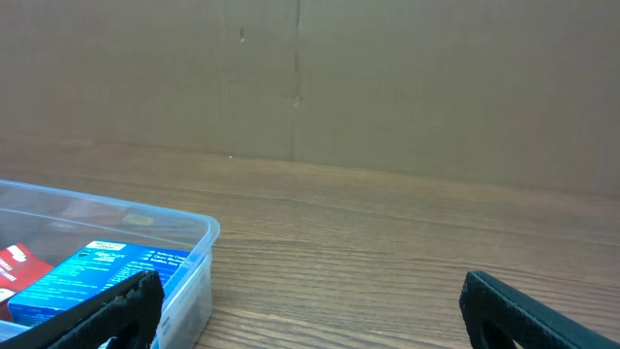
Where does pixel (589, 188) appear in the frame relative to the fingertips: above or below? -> Above
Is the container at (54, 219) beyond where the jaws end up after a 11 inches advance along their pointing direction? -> No
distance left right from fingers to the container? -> Left by 10.3 inches
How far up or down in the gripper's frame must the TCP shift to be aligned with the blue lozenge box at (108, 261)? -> Down by 4.2 inches
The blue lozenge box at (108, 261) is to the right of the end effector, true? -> No
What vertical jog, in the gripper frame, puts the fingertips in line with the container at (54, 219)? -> Down by 4.1 inches
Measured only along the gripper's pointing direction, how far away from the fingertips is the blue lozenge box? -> 5.3 inches
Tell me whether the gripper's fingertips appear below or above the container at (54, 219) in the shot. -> Below
